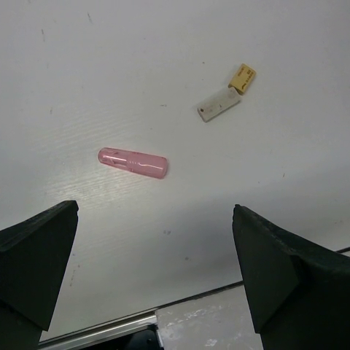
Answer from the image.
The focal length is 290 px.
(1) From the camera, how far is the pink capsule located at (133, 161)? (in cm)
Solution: 34.9
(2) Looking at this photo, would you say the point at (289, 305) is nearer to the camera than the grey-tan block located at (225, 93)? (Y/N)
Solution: Y
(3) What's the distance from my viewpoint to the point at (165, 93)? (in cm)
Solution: 36.8
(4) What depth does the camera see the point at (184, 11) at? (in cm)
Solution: 37.9
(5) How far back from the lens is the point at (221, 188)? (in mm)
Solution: 362
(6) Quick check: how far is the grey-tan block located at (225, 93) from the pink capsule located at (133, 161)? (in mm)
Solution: 145
